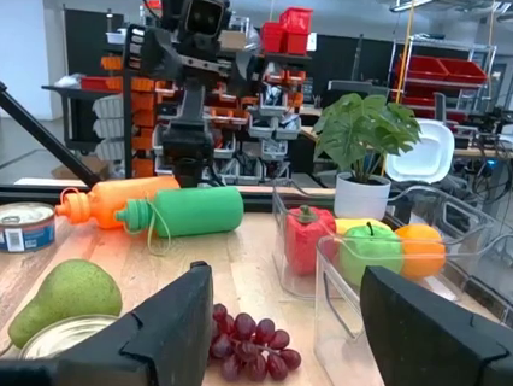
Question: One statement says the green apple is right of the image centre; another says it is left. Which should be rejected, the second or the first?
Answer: the second

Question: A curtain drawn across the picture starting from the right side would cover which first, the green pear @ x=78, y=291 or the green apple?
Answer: the green apple

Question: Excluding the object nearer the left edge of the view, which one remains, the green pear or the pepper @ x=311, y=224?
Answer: the pepper

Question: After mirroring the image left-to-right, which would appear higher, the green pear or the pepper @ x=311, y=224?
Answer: the pepper

